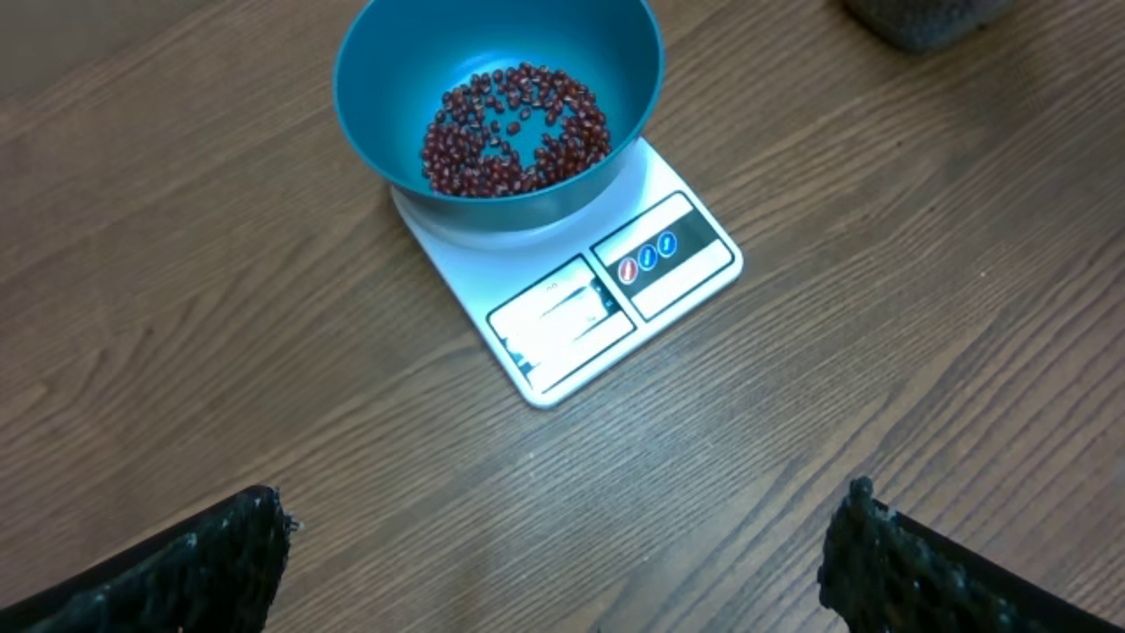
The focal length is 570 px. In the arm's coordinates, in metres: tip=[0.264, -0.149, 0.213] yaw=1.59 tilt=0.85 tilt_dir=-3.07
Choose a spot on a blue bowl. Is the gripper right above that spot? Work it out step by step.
Blue bowl: pixel (419, 43)
Spot straight below the gripper: (586, 542)
Gap right in the image: about -0.096 m
Gap up in the image: about 0.271 m
Image right, in the arm's axes = (cos(yaw), sin(yaw)) = (cos(1.59), sin(1.59)) = (-0.019, 1.000)
Image up, in the arm's axes = (-sin(yaw), cos(yaw)) = (-1.000, -0.019)
Move = gap right * image right + gap up * image up = -0.096 * (-0.019, 1.000) + 0.271 * (-1.000, -0.019) = (-0.269, -0.101) m
New position = tip + move = (0.264, -0.149) + (-0.269, -0.101) = (-0.005, -0.250) m
Length of the move = sqrt((-0.269)^2 + (-0.101)^2) = 0.287 m
Lined up (within 0.02 m)? 0.287 >= 0.02, so no
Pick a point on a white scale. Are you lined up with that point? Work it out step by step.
White scale: pixel (572, 289)
Spot straight below the gripper: (586, 542)
Gap right in the image: about -0.007 m
Gap up in the image: about 0.135 m
Image right, in the arm's axes = (cos(yaw), sin(yaw)) = (cos(1.59), sin(1.59)) = (-0.019, 1.000)
Image up, in the arm's axes = (-sin(yaw), cos(yaw)) = (-1.000, -0.019)
Move = gap right * image right + gap up * image up = -0.007 * (-0.019, 1.000) + 0.135 * (-1.000, -0.019) = (-0.135, -0.010) m
New position = tip + move = (0.264, -0.149) + (-0.135, -0.010) = (0.129, -0.159) m
Length of the move = sqrt((-0.135)^2 + (-0.010)^2) = 0.135 m
Lined up (within 0.02 m)? 0.135 >= 0.02, so no
